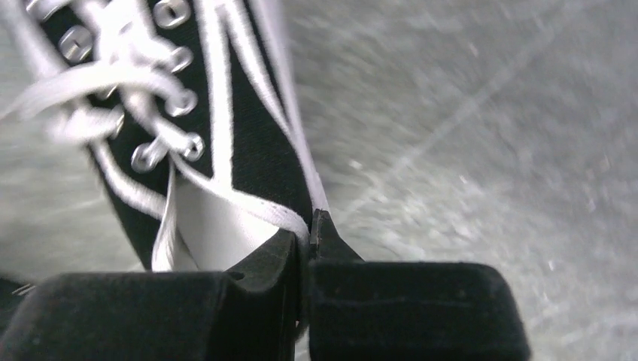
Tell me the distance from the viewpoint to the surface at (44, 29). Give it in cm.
around 10.4 cm
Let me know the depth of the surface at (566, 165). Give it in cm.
around 28.9 cm
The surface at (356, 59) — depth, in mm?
around 254 mm
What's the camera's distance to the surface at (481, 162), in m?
around 0.283 m
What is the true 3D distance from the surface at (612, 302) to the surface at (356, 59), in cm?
around 36.1 cm
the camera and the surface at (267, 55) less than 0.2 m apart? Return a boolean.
true
